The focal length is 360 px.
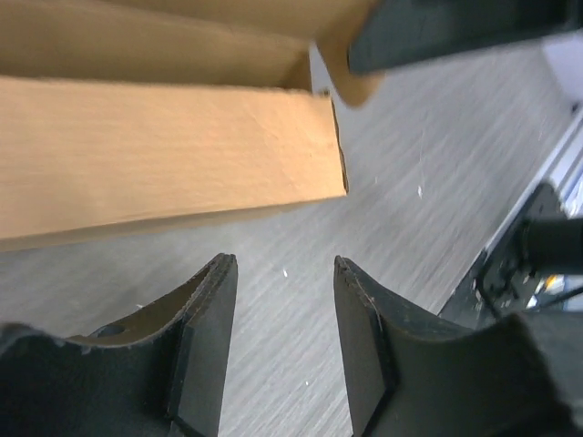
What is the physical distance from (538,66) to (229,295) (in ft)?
1.817

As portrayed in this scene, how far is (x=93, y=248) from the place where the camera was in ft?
0.630

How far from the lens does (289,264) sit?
25.3 cm

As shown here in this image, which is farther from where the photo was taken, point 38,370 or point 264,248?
point 264,248

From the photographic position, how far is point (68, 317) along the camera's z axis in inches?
7.22

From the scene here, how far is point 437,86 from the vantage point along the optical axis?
0.362 metres

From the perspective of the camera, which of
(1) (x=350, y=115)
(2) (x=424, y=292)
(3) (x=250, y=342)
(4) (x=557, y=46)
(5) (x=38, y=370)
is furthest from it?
(4) (x=557, y=46)

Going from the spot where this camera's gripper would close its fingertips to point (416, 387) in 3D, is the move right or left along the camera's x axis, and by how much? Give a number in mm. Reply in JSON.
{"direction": "right", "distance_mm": 24}

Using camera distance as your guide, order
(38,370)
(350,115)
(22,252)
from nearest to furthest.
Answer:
1. (38,370)
2. (22,252)
3. (350,115)

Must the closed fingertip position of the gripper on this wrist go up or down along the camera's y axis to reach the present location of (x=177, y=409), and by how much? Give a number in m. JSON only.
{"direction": "down", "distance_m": 0.020}

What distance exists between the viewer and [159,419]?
0.069 metres

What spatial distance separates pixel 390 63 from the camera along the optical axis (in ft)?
0.490

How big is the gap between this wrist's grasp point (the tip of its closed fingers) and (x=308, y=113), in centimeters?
7.0

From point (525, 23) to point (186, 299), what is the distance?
0.482ft

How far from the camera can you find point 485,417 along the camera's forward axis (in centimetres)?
4.3

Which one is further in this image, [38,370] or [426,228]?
[426,228]

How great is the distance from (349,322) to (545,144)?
49.1 cm

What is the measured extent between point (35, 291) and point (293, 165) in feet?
0.473

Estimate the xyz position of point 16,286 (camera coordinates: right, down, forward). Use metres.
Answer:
(-0.136, 0.032, 0.174)

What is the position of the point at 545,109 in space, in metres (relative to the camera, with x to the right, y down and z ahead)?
(0.341, -0.149, 0.476)

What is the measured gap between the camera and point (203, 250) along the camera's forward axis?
22.3 cm

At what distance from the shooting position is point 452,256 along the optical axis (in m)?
0.343

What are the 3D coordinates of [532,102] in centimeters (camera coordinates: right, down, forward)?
(31.3, -15.4, 46.1)

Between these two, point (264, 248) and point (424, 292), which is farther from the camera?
point (424, 292)

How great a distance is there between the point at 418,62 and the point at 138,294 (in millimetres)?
184

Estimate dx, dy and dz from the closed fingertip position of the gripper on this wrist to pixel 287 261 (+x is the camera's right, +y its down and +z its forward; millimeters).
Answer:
(0, 11, 103)

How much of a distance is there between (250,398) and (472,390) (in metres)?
0.209
